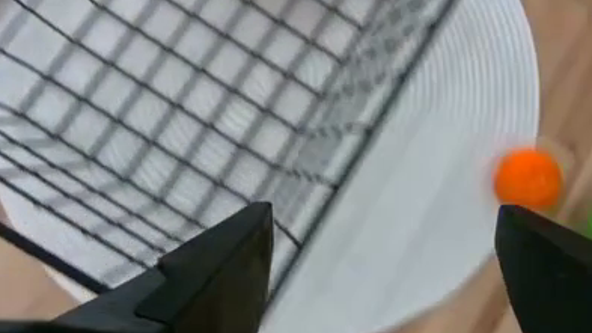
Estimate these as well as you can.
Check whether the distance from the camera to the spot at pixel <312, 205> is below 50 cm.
Yes

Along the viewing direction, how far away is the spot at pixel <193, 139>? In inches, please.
Around 13.0 in

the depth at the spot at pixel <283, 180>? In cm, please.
Around 33.0 cm

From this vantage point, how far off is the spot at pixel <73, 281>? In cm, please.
Around 32.3 cm

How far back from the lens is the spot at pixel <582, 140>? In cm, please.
Around 33.8 cm

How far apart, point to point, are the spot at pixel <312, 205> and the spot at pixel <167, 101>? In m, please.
Around 0.118 m

